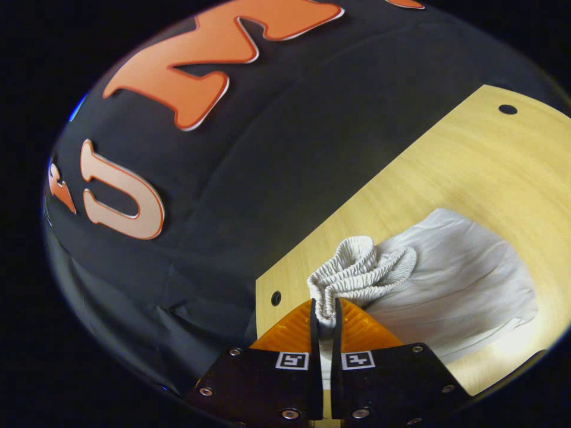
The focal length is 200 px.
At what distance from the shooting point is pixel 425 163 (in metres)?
0.256

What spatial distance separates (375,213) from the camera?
0.310 metres

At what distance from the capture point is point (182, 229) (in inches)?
18.16

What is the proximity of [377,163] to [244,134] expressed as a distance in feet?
1.006

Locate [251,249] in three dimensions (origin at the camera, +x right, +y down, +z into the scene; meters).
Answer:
(-0.097, 0.111, 0.524)

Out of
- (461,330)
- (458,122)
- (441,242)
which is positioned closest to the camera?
(461,330)

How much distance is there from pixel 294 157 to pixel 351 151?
12.5cm

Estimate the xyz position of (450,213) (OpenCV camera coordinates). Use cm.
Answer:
(18.0, -0.2, 15.2)

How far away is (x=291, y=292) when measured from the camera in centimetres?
39.7

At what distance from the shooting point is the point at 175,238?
18.37 inches

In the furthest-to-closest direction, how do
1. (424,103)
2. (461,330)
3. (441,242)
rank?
1. (424,103)
2. (441,242)
3. (461,330)

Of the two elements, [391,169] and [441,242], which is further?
[391,169]

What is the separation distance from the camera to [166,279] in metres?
0.483

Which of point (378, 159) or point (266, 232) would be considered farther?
point (266, 232)

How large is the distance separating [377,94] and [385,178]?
208 mm

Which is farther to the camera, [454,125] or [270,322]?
[270,322]

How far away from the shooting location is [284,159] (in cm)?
37.7

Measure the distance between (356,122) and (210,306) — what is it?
74.7 cm

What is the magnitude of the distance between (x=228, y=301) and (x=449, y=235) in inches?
26.40

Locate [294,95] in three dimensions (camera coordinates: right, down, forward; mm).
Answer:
(4, -244, 283)

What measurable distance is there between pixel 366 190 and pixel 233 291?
551mm

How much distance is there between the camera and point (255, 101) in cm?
28.1

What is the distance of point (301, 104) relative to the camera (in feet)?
0.986
